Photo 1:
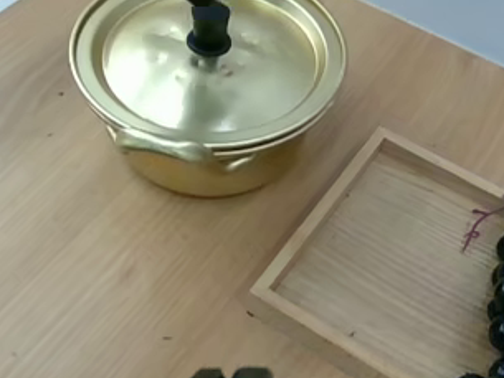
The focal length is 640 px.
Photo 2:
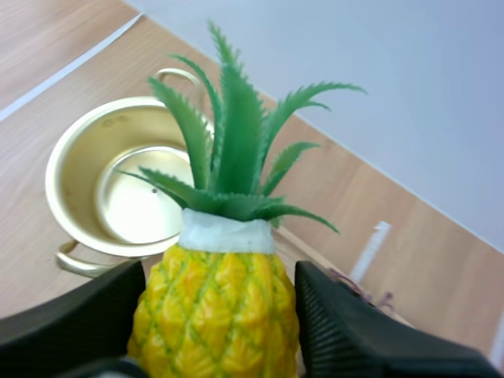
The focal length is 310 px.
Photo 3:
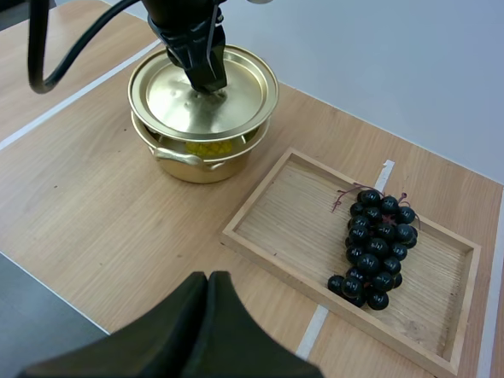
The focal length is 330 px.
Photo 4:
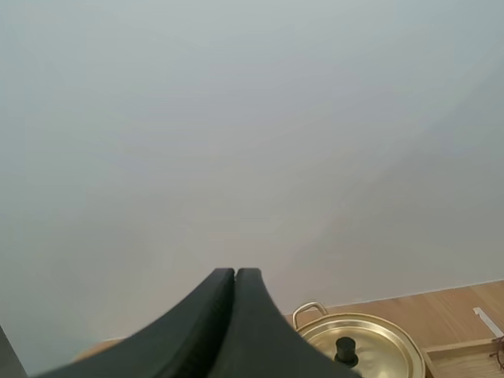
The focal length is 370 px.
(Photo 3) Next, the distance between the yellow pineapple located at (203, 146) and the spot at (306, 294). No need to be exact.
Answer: The distance of the yellow pineapple located at (203, 146) from the spot at (306, 294) is about 192 millimetres.
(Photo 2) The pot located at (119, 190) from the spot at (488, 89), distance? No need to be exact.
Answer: Measured in 3D, the distance from the pot located at (119, 190) to the spot at (488, 89) is 360 millimetres.
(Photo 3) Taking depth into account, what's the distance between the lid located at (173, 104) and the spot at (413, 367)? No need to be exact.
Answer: The real-world distance between the lid located at (173, 104) and the spot at (413, 367) is approximately 365 millimetres.
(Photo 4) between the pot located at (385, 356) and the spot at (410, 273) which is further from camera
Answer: Between the spot at (410, 273) and the pot located at (385, 356), the one that lies farther from the camera is the spot at (410, 273).
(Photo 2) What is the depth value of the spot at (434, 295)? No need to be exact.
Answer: The estimated depth of the spot at (434, 295) from the camera is 339 millimetres.
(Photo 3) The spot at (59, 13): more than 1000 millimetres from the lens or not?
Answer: no
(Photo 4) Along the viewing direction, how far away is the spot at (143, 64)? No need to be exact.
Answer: The picture puts the spot at (143, 64) at a depth of 505 millimetres.
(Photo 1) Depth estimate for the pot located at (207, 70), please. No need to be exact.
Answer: Measured from the camera, the pot located at (207, 70) is 390 millimetres away.
